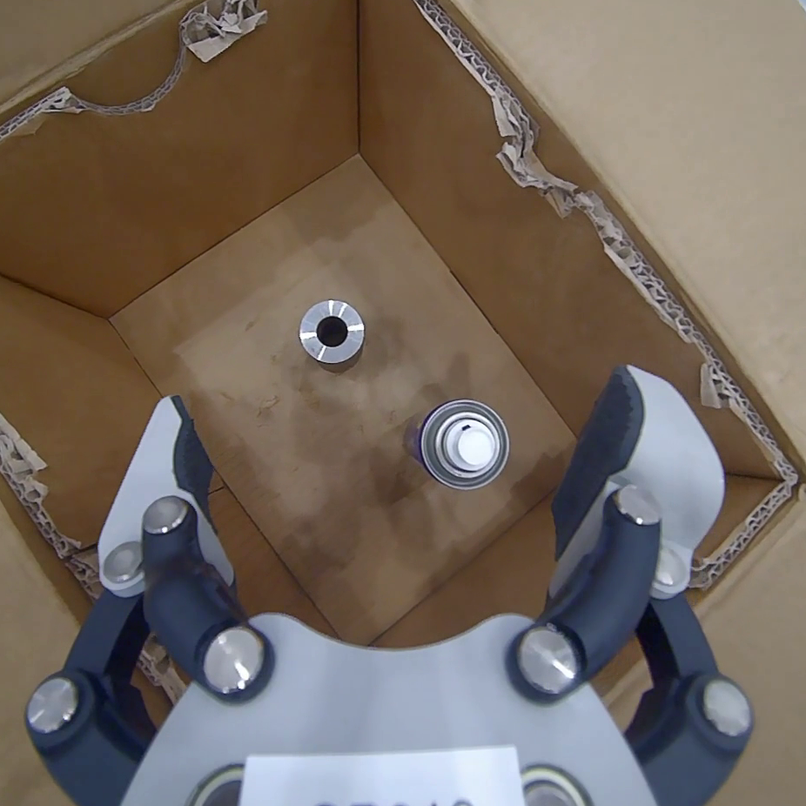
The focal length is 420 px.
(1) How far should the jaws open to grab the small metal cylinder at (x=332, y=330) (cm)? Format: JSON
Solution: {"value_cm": 4.2}
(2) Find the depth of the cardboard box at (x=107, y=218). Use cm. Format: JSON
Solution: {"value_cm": 21.2}
